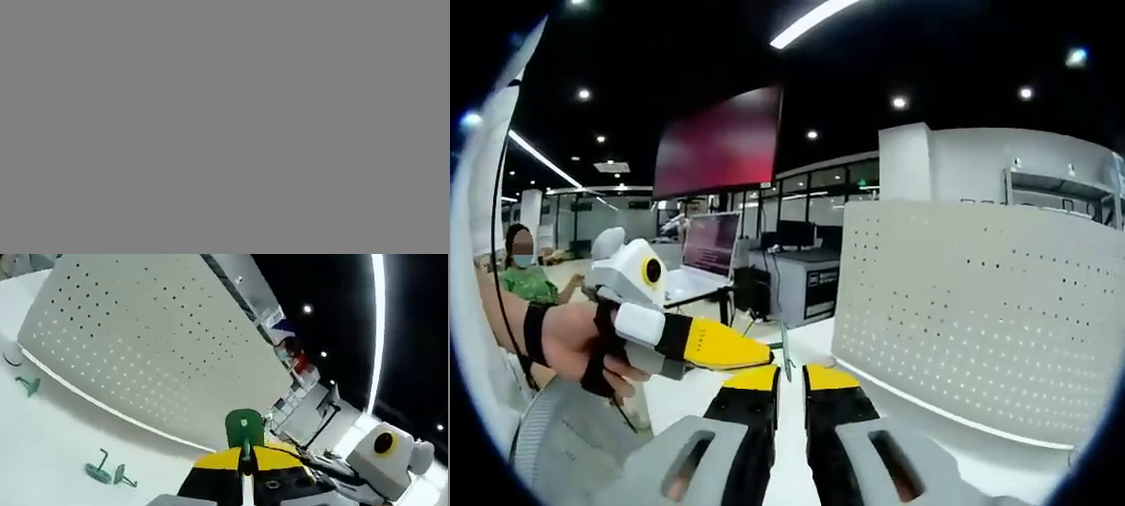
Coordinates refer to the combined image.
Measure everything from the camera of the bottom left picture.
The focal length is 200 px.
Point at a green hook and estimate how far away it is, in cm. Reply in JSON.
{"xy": [243, 427], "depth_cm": 12.2}
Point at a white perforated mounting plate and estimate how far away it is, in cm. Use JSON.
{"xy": [140, 335], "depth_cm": 34.0}
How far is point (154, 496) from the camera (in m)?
0.255
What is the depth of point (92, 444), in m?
0.238
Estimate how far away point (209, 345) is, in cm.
43.7
